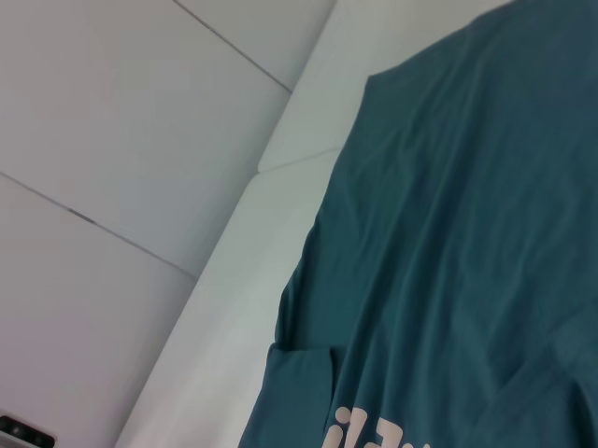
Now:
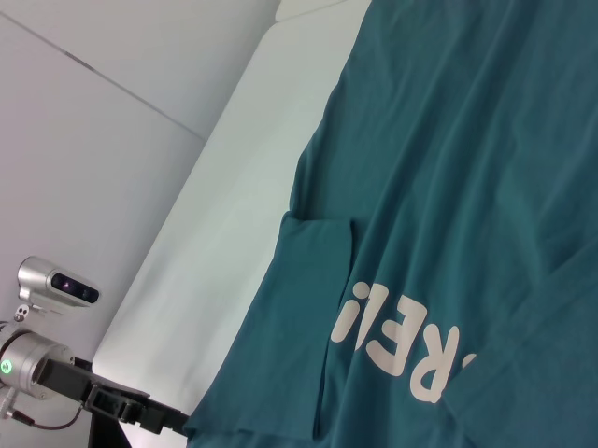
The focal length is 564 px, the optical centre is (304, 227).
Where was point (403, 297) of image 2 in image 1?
[380, 419]
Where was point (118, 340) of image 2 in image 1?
out of view
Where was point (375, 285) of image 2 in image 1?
[355, 409]
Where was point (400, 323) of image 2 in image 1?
[379, 444]
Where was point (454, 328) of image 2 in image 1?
[426, 445]
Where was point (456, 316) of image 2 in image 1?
[427, 435]
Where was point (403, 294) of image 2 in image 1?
[380, 417]
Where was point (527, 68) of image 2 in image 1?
[466, 213]
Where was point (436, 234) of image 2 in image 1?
[405, 359]
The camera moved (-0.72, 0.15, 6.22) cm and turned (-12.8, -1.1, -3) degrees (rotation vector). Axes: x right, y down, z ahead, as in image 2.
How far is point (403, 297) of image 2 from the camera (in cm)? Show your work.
Same point in image 1: (380, 419)
Lens distortion: small
Without the rotation = (380, 419) rotated by (12.8, 1.1, 3) degrees = (381, 290)
Shift in x = 381 − 403 = -22 px
Pixels from centre = 381 − 304 = 77 px
Depth = (focal length × move right − pixels from centre × move ahead) / shift = (564 × (-0.72) − 77 × 6.22) / (-22) = (-406.08 − 478.94) / (-22) = -885.02 / (-22) = 40.2 cm
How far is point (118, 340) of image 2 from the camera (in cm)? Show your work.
Same point in image 1: out of view, so can't triangulate
Depth by eye ≈ 85.6 cm
